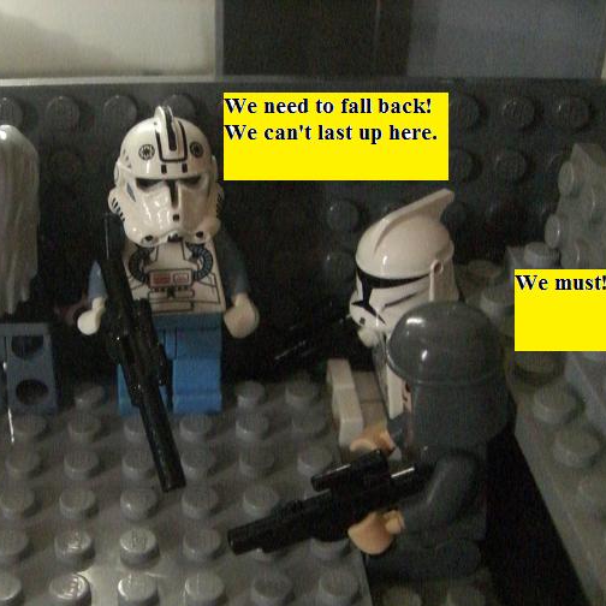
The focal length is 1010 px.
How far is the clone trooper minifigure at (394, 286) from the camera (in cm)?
14.1
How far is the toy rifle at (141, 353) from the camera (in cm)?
13.3
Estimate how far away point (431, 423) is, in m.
0.113
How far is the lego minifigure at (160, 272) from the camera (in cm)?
14.4
